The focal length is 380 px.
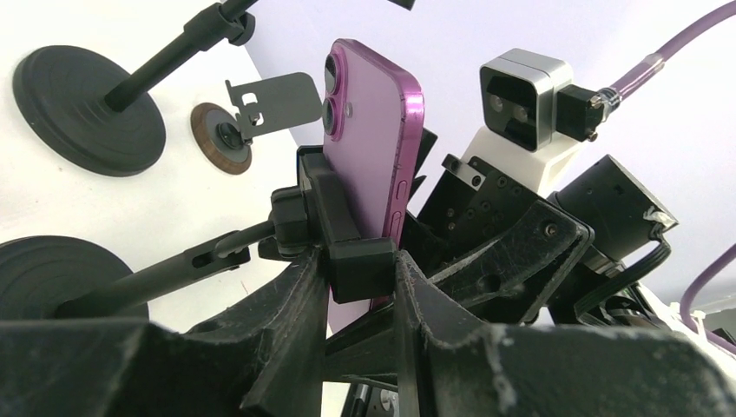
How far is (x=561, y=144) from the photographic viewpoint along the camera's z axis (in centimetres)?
19.0

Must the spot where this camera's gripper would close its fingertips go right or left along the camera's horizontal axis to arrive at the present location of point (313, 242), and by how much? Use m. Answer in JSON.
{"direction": "left", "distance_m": 0.019}

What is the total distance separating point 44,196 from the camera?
25.6 centimetres

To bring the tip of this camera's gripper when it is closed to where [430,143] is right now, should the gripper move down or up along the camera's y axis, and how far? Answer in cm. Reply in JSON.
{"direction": "up", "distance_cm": 5.8}

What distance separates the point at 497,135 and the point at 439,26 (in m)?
0.459

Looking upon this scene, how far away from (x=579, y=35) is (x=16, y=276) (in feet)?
2.316

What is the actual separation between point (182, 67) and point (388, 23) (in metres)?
0.326

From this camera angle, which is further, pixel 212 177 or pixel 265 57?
pixel 265 57

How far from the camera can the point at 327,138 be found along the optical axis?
0.163m

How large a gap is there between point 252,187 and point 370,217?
1.254 ft

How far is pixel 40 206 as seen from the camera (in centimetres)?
25.1

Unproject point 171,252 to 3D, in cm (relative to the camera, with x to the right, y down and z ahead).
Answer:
(-18.0, 3.5, 33.3)

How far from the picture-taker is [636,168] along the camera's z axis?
0.653 meters

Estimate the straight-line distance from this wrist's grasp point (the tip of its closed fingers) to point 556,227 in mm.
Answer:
80

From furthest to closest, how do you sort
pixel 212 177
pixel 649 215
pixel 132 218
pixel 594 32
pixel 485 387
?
1. pixel 594 32
2. pixel 212 177
3. pixel 132 218
4. pixel 649 215
5. pixel 485 387

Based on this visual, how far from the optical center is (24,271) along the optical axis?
0.718ft

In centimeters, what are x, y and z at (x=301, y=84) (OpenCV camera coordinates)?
(-8.4, -15.0, 44.0)

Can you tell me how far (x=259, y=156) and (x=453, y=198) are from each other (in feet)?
1.231

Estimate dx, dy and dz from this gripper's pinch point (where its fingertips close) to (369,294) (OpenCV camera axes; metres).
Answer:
(0.003, 0.012, -0.019)

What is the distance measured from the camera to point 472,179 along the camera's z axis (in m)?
0.213

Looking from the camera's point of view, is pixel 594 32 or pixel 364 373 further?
pixel 594 32

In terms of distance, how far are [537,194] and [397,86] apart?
0.115m

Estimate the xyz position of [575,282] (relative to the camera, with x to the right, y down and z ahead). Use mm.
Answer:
(139, 48, 256)

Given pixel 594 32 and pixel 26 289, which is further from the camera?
pixel 594 32

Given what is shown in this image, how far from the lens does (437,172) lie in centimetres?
67.4

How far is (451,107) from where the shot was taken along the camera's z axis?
2.082ft

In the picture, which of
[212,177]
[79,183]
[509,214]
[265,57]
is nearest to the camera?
[509,214]
